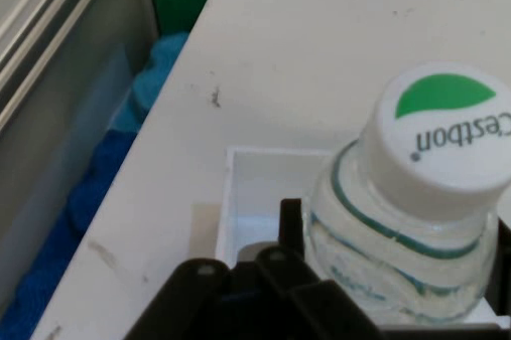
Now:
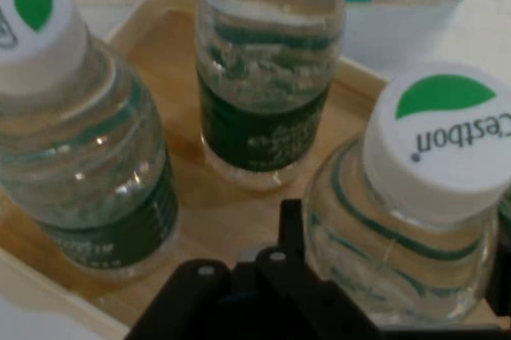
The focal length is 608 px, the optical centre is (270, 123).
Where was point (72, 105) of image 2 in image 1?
out of view
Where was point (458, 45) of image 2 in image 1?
out of view
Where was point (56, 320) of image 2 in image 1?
out of view
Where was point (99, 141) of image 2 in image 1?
out of view
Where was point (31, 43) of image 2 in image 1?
out of view
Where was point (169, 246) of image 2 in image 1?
out of view
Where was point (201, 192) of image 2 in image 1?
out of view
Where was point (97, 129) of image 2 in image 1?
out of view
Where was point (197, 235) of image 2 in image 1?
out of view
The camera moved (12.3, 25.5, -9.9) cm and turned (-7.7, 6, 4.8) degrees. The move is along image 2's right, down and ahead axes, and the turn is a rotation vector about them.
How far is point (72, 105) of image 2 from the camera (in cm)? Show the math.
Match in image 1: out of view, so can't triangulate
Depth by eye ≈ 18.3 cm
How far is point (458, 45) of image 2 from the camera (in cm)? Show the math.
Match in image 1: out of view, so can't triangulate
Depth by eye ≈ 39.0 cm
